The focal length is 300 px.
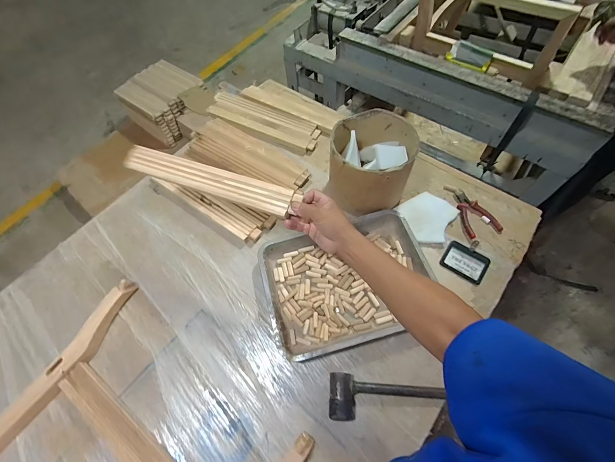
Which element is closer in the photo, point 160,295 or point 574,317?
point 160,295

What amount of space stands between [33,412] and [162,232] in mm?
465

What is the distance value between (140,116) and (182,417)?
67.59 inches

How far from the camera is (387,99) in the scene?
122.6 cm

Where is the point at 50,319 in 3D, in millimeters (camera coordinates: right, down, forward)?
(-642, 221, 739)

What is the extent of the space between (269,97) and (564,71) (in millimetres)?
956

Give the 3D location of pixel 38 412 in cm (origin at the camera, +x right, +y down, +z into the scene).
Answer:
(-57.7, 38.8, 63.8)

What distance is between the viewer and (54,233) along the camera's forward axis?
71.59 inches

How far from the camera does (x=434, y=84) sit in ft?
3.56

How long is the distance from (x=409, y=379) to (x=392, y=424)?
94mm

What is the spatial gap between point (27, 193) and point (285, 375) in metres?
2.32

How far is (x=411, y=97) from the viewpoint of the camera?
1.15 m

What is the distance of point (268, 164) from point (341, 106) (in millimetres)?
794

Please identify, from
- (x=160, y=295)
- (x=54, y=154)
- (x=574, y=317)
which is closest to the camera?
(x=160, y=295)

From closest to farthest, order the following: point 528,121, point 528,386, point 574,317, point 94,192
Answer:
point 528,386, point 528,121, point 574,317, point 94,192

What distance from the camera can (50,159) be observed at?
2.05m

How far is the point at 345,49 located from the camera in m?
1.20

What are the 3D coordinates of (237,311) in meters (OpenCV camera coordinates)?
(-0.170, 0.195, 0.729)

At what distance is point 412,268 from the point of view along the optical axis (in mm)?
750

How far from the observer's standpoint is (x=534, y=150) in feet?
3.32

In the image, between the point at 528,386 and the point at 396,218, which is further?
the point at 396,218

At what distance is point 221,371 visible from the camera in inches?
26.36

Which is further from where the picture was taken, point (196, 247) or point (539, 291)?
point (539, 291)
